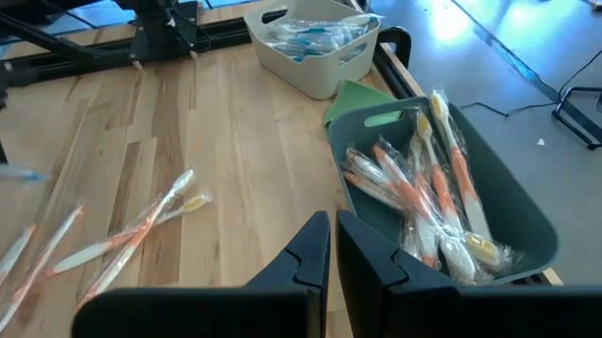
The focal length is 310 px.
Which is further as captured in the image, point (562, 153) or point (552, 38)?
point (552, 38)

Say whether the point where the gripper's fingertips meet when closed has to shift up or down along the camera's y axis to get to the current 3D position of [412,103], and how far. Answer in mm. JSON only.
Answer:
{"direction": "up", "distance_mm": 94}

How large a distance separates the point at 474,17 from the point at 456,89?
0.938 meters

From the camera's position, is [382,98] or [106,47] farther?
[106,47]

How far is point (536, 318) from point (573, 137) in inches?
76.34

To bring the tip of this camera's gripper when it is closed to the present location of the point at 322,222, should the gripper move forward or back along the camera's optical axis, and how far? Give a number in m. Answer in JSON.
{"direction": "back", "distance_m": 0.017}

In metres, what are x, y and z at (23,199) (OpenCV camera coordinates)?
(-0.368, 0.038, 0.391)

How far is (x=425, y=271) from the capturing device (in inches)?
2.46

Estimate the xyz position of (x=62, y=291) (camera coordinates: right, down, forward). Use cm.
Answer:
(-25.2, 12.5, 31.1)

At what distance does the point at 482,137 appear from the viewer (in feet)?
0.972

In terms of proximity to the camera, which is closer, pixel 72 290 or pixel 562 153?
pixel 72 290

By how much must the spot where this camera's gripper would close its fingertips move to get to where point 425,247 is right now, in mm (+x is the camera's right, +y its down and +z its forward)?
(86, 44, 137)

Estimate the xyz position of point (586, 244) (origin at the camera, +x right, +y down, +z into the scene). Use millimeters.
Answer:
(1078, 286, 1159)

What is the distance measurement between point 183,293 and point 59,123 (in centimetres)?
59.7

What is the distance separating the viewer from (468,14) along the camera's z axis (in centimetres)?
230.9

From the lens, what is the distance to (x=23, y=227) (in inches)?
14.32

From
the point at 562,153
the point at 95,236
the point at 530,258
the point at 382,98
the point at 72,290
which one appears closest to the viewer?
the point at 530,258

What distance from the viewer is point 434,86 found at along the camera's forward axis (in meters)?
1.811

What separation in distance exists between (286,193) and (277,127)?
11.9 cm

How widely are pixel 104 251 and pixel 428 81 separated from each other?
1.902m

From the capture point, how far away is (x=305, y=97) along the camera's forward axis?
0.482 meters

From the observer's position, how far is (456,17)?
2.294 metres

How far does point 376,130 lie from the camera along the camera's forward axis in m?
0.353

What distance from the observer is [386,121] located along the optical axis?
350 mm

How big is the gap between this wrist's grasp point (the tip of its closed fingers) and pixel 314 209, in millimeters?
245

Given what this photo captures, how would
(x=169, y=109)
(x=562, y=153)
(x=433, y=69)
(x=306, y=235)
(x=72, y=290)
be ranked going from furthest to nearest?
(x=433, y=69)
(x=562, y=153)
(x=169, y=109)
(x=72, y=290)
(x=306, y=235)

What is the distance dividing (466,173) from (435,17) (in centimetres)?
249.7
